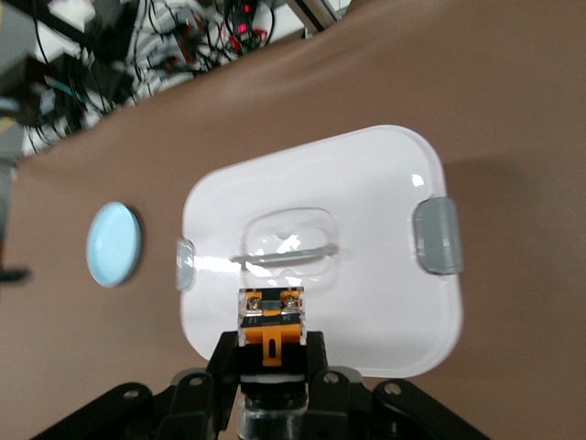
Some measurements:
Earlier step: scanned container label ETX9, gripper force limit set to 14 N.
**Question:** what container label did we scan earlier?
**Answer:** ETX9

**Question:** What is the distance between the camera and the blue plate at pixel (x=113, y=245)?
**Answer:** 77.5 centimetres

**Question:** delta depth pixel (x=18, y=409) vs pixel (x=282, y=415)?
**Answer:** 77.6 centimetres

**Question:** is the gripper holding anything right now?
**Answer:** No object is visible between the gripper's fingers.

**Question:** Give the range difference of the white lidded box at pixel (x=376, y=183) relative to the spot at pixel (x=270, y=319).
**Answer:** 18.9 centimetres

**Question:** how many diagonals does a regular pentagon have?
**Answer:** A regular pentagon has five diagonals.

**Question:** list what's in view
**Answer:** A white lidded container with grey clips, a light blue round object, a brown surface, a black and orange gripper, and a tangle of cables in the background.

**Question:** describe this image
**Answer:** A wrist camera view looks past a black and orange gripper at a white container with grey side clips and a light blue disc-like object on a brown surface, with messy wiring at the top left.

